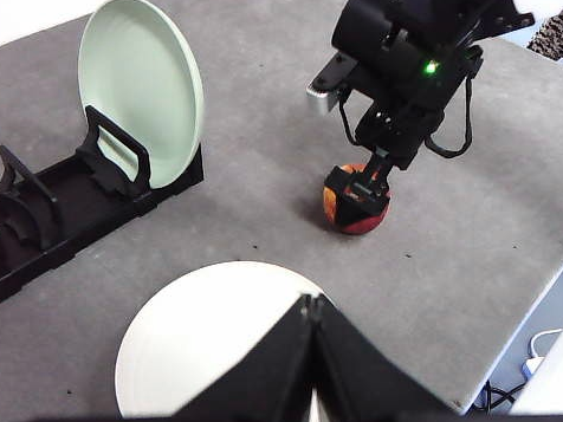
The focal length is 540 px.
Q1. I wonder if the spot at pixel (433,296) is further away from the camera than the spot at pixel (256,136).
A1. No

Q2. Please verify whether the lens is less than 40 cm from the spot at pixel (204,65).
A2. No

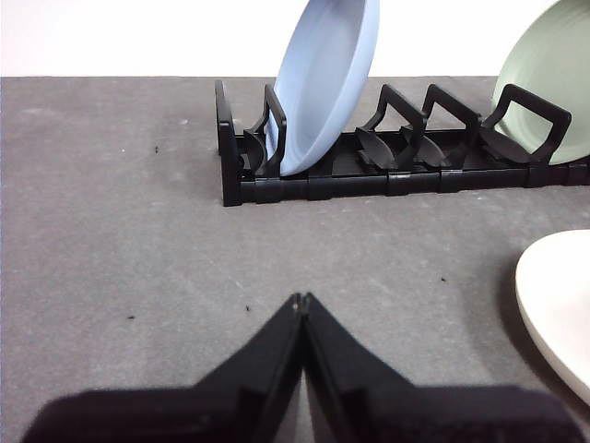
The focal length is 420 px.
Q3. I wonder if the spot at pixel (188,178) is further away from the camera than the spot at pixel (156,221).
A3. Yes

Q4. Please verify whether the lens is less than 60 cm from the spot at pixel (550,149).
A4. Yes

